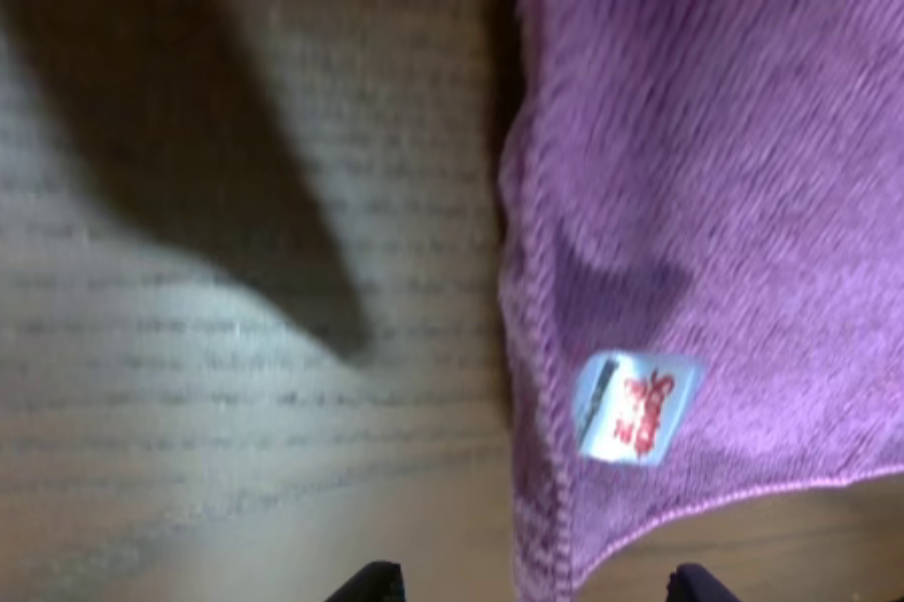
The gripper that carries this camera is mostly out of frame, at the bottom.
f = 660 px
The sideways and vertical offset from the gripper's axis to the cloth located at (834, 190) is 5.0 centimetres right and 5.1 centimetres up.
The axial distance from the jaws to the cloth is 3.6 centimetres.
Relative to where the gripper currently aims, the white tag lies 1.7 centimetres right and 1.1 centimetres up.
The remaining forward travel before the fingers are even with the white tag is 3.5 centimetres.
